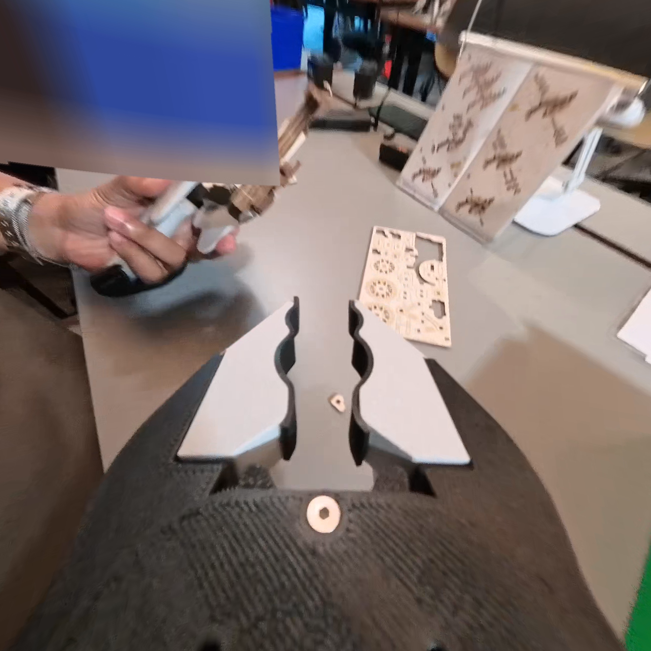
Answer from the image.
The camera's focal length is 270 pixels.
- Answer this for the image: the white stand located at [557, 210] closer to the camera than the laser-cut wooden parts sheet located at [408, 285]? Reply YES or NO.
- NO
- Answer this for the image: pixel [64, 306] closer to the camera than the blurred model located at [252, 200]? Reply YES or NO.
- NO
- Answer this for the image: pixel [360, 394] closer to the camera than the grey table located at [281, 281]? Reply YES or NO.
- YES
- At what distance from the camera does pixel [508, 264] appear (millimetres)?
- That's 327 millimetres.
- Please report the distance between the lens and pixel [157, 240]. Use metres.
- 0.211 metres.
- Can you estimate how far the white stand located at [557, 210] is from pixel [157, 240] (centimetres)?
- About 51.6 centimetres.
